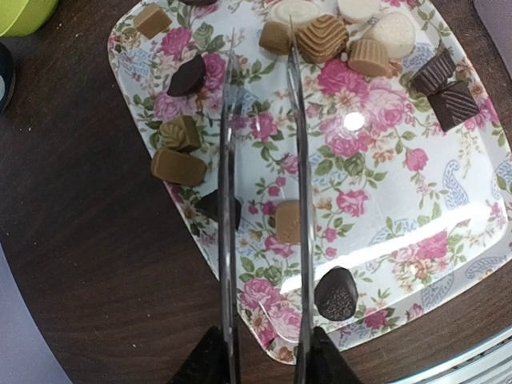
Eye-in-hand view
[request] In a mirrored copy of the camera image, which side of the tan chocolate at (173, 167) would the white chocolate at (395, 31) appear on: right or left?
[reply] Left.
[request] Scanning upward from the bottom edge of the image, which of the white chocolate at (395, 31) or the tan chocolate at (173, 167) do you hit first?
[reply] The tan chocolate.
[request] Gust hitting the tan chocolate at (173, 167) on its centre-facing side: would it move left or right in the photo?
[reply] Left.
